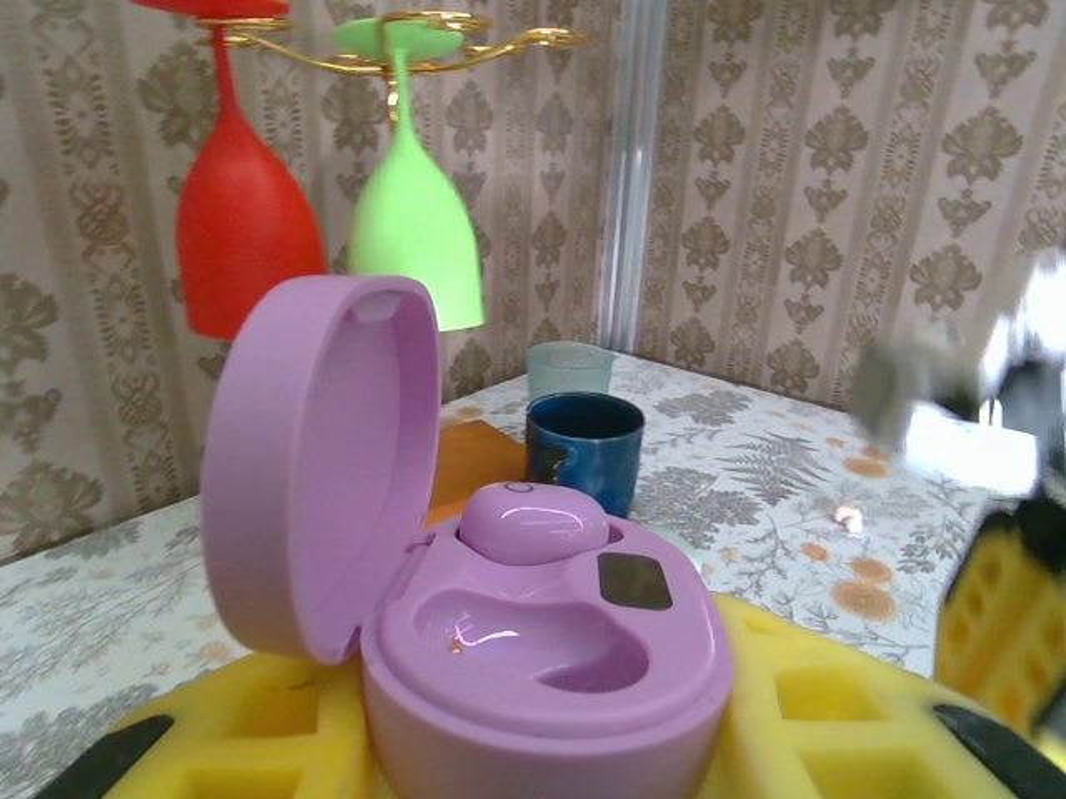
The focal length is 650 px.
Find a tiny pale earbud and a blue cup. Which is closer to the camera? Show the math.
Tiny pale earbud: pixel (517, 523), depth ≈ 8.6 cm
Blue cup: pixel (583, 448), depth ≈ 44.7 cm
Comparison: 8.6 < 44.7
Closer: tiny pale earbud
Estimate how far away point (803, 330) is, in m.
0.805
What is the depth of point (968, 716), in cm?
6.0
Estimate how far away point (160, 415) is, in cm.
49.6
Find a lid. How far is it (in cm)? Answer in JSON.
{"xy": [323, 428], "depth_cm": 7.4}
